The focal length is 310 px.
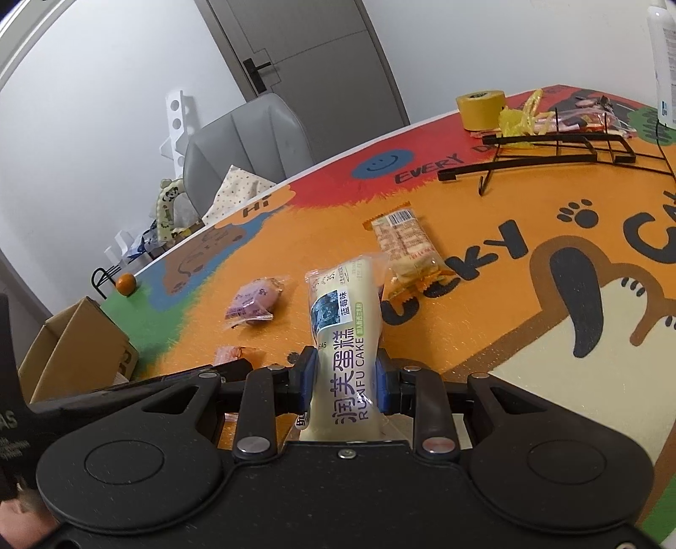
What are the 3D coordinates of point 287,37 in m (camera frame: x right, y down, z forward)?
(-0.344, -1.401, 1.424)

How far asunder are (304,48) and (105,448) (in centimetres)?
201.1

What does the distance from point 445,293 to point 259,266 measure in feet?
0.720

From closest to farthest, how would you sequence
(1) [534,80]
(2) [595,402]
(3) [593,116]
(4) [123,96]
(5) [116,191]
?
(2) [595,402]
(3) [593,116]
(1) [534,80]
(4) [123,96]
(5) [116,191]

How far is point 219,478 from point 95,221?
8.149 ft

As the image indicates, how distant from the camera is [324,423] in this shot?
11.4cm

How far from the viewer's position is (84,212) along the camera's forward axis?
5.427ft

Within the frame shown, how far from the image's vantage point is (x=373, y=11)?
1.309 m

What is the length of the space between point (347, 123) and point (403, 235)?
1.824m

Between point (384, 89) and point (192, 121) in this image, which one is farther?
point (384, 89)

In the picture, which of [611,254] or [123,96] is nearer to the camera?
[611,254]

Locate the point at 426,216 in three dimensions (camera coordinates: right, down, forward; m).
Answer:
(0.078, -0.061, 0.300)

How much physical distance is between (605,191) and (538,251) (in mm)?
125

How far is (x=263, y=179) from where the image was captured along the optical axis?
0.994 m

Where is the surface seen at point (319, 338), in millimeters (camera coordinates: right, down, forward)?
(-13, 27, 142)

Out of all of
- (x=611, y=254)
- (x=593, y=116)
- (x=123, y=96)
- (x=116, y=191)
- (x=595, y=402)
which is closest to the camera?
(x=595, y=402)

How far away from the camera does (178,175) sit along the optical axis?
1625mm

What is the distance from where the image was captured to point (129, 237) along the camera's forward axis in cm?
183.9

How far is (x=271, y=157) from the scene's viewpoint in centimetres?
100.5

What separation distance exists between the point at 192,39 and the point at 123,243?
1.403 metres

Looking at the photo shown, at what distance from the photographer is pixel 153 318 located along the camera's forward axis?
0.377 meters

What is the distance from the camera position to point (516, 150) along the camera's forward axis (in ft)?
1.097

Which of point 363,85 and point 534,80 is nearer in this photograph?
point 534,80
